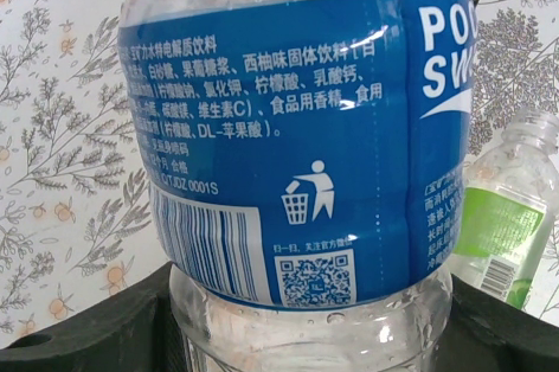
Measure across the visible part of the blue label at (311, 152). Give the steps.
Actual size: about 4.6 cm
Edges: (292, 2), (332, 305)
Size in the image = sqrt((332 - 292)^2 + (305 - 2)^2) = 306 px
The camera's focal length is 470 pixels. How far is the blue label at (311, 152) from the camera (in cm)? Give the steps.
Distance from the camera = focal length * actual size / size in the image = 470 * 4.6 / 306 = 7.1 cm
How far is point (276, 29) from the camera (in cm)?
6.1
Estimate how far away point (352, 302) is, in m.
0.08
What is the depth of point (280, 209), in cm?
6.9
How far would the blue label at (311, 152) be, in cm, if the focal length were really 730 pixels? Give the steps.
Distance from the camera = focal length * actual size / size in the image = 730 * 4.6 / 306 = 11.0 cm
